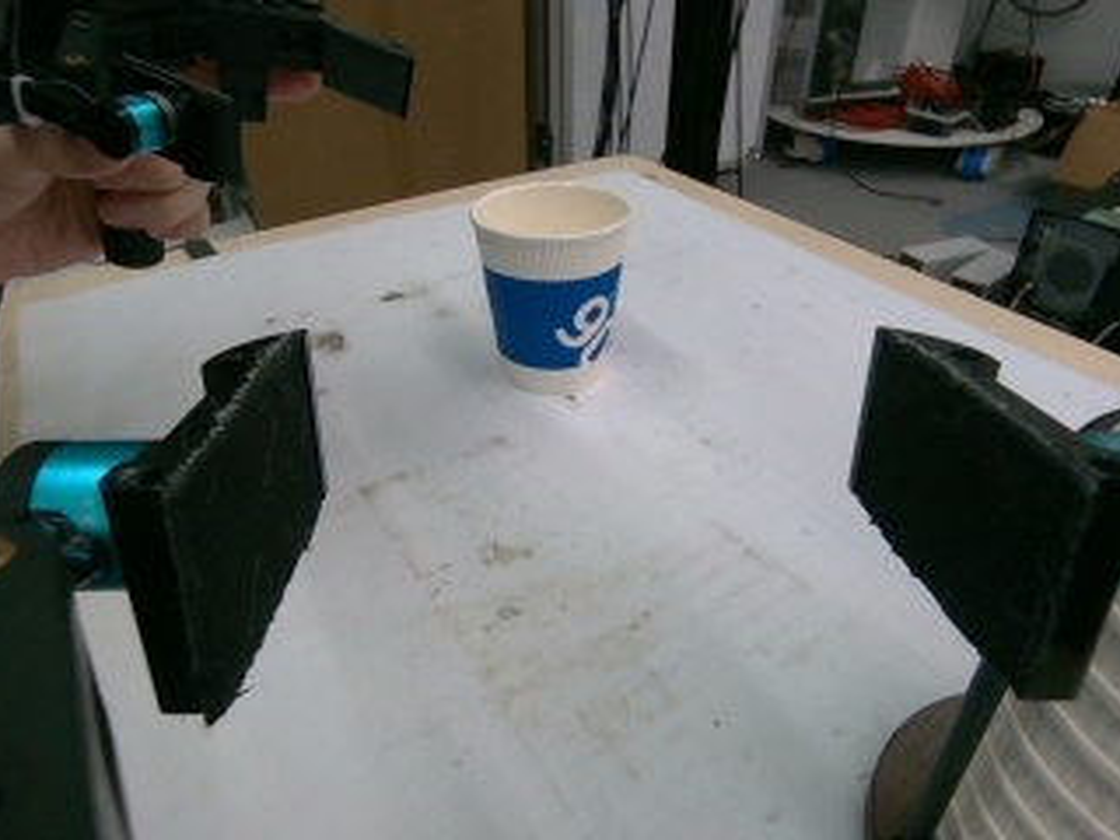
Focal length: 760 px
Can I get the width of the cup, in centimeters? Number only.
6.4
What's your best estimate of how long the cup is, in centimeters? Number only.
11.1
